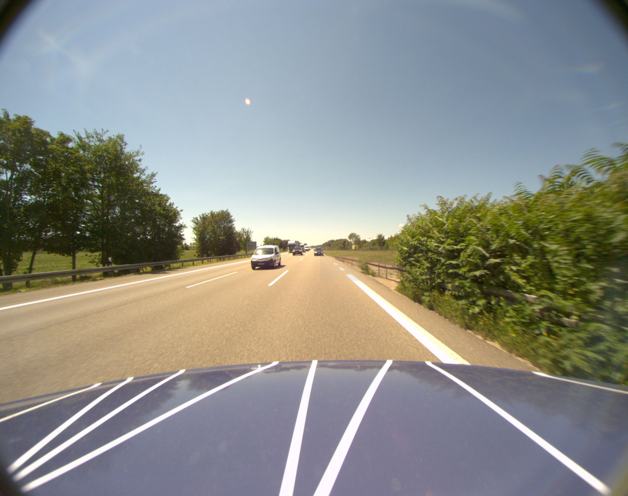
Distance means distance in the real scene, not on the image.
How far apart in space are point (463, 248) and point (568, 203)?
158 centimetres

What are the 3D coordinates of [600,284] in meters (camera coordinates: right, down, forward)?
(3.16, 0.37, 2.44)

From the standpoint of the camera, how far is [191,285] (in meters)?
10.7

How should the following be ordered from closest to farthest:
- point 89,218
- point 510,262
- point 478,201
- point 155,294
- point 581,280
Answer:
point 581,280 → point 510,262 → point 478,201 → point 155,294 → point 89,218

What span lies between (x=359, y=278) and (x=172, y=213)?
918 inches

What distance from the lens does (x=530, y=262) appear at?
3.33 metres

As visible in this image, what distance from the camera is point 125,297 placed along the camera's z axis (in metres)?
8.21

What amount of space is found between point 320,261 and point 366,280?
14.2 meters

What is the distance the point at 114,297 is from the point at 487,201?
12493mm

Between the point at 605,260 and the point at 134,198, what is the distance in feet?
96.8

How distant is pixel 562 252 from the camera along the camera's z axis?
2.90 metres

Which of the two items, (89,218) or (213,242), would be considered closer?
(89,218)

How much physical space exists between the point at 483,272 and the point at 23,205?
86.2 ft

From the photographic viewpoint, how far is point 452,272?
15.1 ft

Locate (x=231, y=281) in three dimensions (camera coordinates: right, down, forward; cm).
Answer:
(-433, 162, 1139)

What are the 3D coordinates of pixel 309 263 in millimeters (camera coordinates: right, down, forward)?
(-569, 1295, 21359)

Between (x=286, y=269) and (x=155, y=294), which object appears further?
(x=286, y=269)

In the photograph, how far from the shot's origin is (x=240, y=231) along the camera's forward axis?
61673 mm

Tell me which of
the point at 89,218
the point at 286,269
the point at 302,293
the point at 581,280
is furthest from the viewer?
the point at 89,218

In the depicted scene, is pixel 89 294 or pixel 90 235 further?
pixel 90 235

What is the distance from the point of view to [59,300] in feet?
26.5

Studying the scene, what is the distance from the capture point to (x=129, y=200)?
62.6 feet

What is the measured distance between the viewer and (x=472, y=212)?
468 cm
